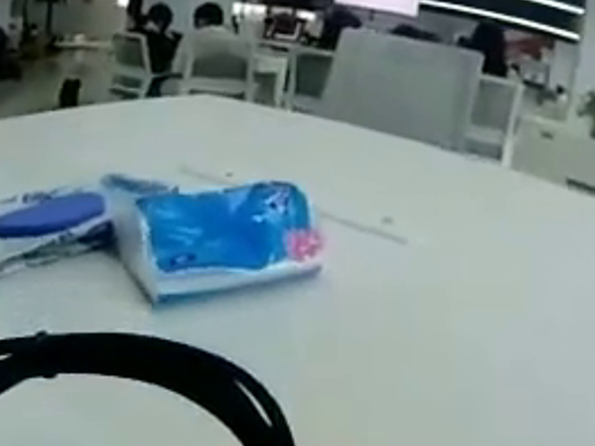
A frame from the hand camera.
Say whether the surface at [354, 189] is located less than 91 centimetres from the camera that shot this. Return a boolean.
True

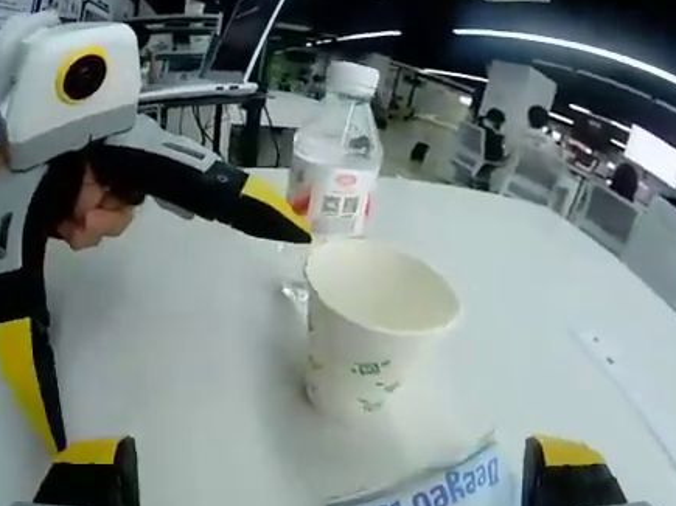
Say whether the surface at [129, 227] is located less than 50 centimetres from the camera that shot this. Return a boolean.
True

